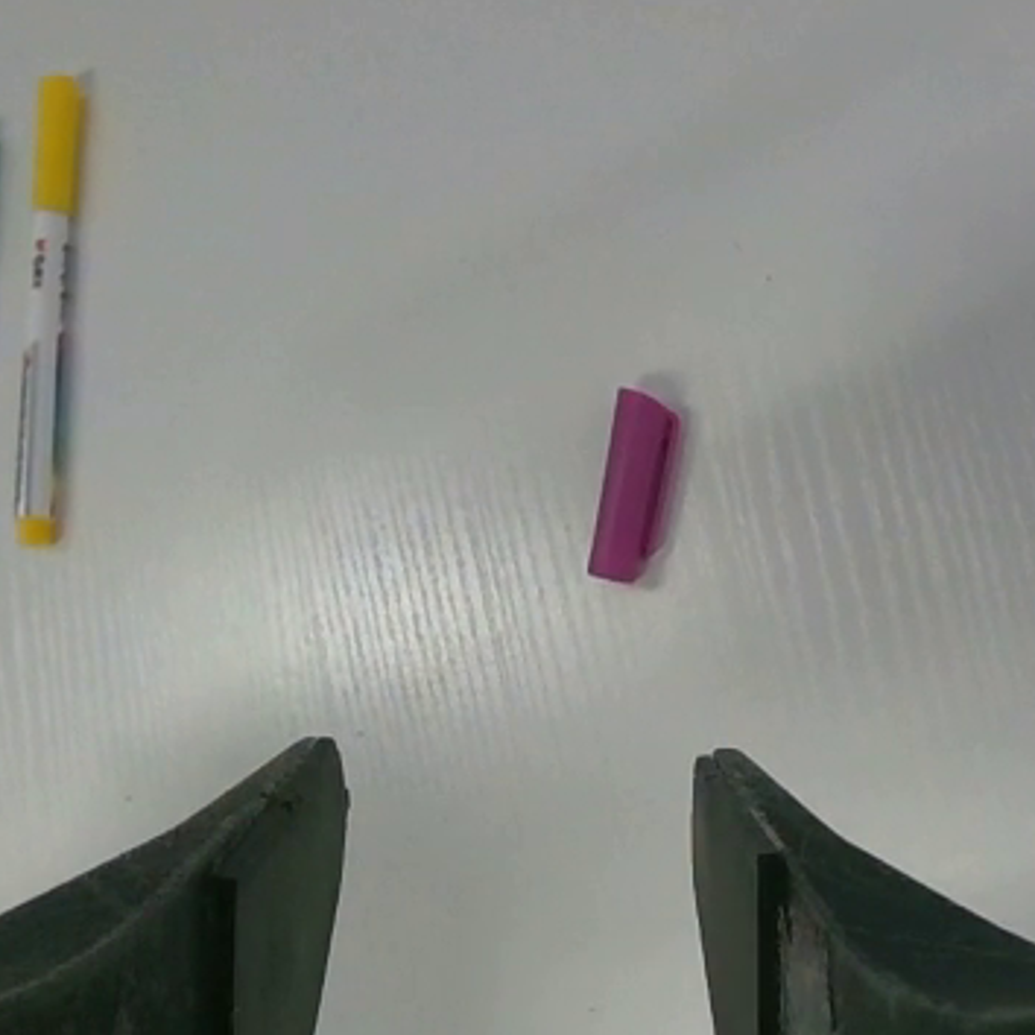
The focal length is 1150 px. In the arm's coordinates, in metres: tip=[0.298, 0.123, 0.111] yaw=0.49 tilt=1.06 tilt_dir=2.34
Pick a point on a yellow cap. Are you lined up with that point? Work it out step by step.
Yellow cap: pixel (62, 97)
Going straight down, the gripper lands at: (765, 760)
Error right in the picture ≈ -0.207 m
Error up in the picture ≈ 0.196 m
Picture right, in the arm's axes = (cos(yaw), sin(yaw)) = (cos(0.49), sin(0.49)) = (0.882, 0.471)
Picture up, in the arm's axes = (-sin(yaw), cos(yaw)) = (-0.471, 0.882)
Move = error right × picture right + error up × picture up = -0.207 × (0.882, 0.471) + 0.196 × (-0.471, 0.882) = (-0.275, 0.075) m
Goal = tip + move = (0.298, 0.123) + (-0.275, 0.075) = (0.023, 0.198) m
Length of the move = √((-0.275)² + 0.075²) = 0.285 m
Lined up (within 0.02 m)? 0.285 ≥ 0.02, so no
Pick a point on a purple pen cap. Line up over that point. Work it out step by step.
Purple pen cap: pixel (641, 454)
Going straight down, the gripper lands at: (765, 760)
Error right in the picture ≈ -0.025 m
Error up in the picture ≈ 0.066 m
Picture right, in the arm's axes = (cos(yaw), sin(yaw)) = (cos(0.49), sin(0.49)) = (0.882, 0.471)
Picture up, in the arm's axes = (-sin(yaw), cos(yaw)) = (-0.471, 0.882)
Move = error right × picture right + error up × picture up = -0.025 × (0.882, 0.471) + 0.066 × (-0.471, 0.882) = (-0.053, 0.046) m
Goal = tip + move = (0.298, 0.123) + (-0.053, 0.046) = (0.245, 0.169) m
Length of the move = √((-0.053)² + 0.046²) = 0.070 m
Already lined up (within 0.02 m)? 0.070 ≥ 0.02, so no
